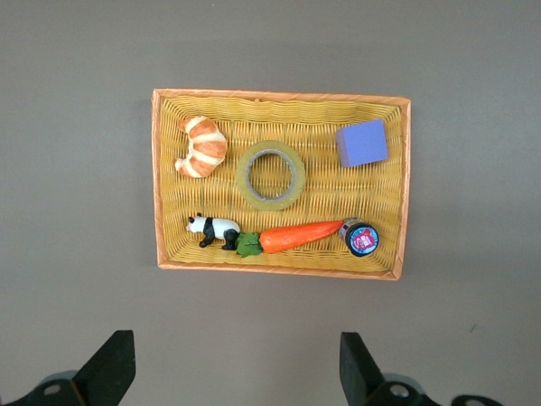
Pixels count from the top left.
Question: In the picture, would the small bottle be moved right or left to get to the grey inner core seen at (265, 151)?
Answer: left

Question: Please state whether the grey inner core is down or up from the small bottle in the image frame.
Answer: up

